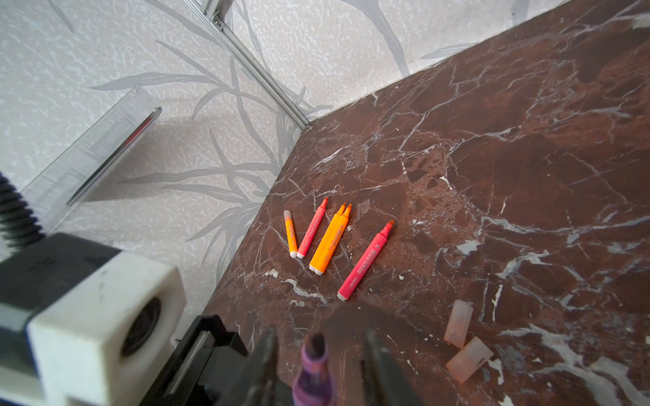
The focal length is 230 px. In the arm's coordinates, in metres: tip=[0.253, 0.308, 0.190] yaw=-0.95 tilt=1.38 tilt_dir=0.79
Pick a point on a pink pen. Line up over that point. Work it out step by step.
Pink pen: pixel (377, 243)
Going straight down, the gripper lands at: (463, 403)
Gap right in the picture ~ -0.029 m
Gap up in the picture ~ 0.161 m
Picture right, in the arm's axes = (cos(yaw), sin(yaw)) = (cos(-0.95), sin(-0.95)) = (0.582, -0.813)
Picture up, in the arm's axes = (-sin(yaw), cos(yaw)) = (0.813, 0.582)
Move = gap right * picture right + gap up * picture up = -0.029 * (0.582, -0.813) + 0.161 * (0.813, 0.582) = (0.114, 0.117) m
Target = tip + move = (0.253, 0.308) + (0.114, 0.117) = (0.367, 0.425) m
Length of the move = sqrt(0.114**2 + 0.117**2) = 0.163 m
Already lined up (within 0.02 m)? 0.163 >= 0.02, so no
